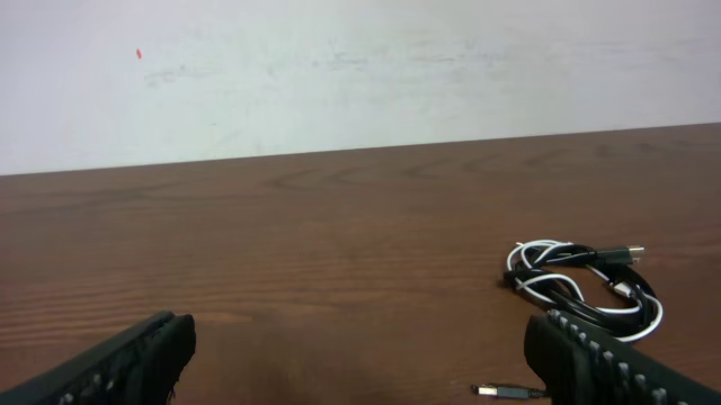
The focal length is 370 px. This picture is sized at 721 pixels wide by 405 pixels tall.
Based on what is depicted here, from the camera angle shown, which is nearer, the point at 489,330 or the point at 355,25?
the point at 489,330

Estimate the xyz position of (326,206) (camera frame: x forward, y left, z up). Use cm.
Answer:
(46.9, 4.7, -0.4)

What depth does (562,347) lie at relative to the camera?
0.272ft

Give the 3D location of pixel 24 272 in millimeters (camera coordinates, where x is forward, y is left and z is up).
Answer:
(368, 344, -71)

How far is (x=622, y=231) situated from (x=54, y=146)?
0.781 m

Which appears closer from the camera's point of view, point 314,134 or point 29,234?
point 29,234

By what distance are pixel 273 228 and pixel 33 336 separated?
0.744 feet

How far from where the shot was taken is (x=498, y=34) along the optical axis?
563mm

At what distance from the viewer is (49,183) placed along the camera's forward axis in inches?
20.87

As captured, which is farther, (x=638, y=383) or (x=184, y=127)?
(x=184, y=127)

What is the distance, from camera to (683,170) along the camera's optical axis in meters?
0.540

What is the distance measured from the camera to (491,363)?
0.897 ft

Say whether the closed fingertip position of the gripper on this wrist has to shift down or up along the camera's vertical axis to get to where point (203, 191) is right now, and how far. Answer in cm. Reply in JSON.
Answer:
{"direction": "up", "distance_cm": 4.9}

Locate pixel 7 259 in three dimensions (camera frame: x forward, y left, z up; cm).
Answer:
(38.7, 38.0, -6.0)

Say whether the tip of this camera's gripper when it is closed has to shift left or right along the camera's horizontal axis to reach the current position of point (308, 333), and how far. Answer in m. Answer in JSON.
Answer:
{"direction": "left", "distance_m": 0.044}

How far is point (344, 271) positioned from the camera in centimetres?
36.4

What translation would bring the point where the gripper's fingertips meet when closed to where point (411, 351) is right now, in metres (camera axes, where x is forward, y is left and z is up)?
(0.189, -0.039, -0.082)

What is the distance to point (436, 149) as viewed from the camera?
61.9 cm

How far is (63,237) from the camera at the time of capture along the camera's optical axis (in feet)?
1.369

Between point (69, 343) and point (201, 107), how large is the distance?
36.4 cm

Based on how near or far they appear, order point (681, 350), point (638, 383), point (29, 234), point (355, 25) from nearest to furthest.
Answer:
1. point (638, 383)
2. point (681, 350)
3. point (29, 234)
4. point (355, 25)

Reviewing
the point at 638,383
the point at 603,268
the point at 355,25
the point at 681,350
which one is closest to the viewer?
the point at 638,383

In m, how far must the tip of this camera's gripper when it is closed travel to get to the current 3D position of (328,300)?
0.245

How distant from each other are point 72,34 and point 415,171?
1.642ft

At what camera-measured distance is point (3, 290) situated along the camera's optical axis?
1.140 ft

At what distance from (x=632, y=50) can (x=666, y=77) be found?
0.098 m

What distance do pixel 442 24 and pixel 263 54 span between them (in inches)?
10.57
